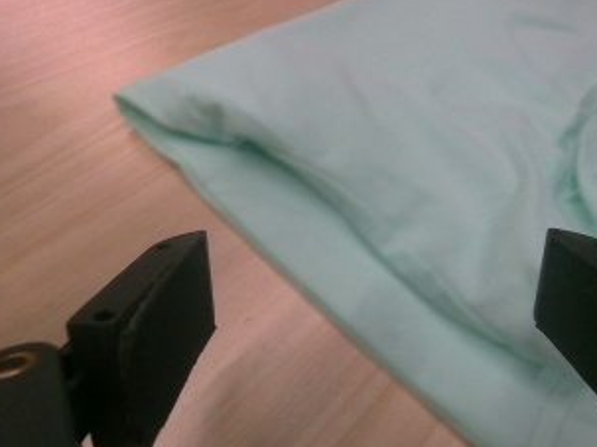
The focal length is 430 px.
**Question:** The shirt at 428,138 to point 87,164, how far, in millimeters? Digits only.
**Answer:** 136

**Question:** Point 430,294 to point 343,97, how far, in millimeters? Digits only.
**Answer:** 94

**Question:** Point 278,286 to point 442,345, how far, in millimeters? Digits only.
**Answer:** 57

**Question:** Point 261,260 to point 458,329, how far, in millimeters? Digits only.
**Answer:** 70

